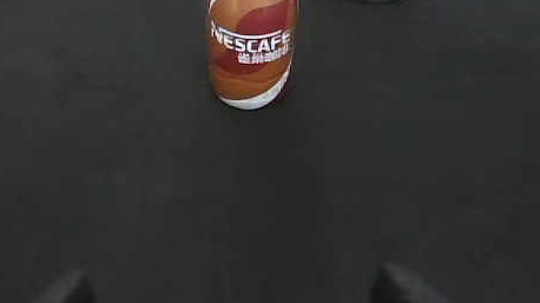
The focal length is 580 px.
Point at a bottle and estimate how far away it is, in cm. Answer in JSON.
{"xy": [254, 1], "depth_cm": 30.3}
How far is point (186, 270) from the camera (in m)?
0.299
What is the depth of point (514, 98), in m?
0.372
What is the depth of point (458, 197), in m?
0.326
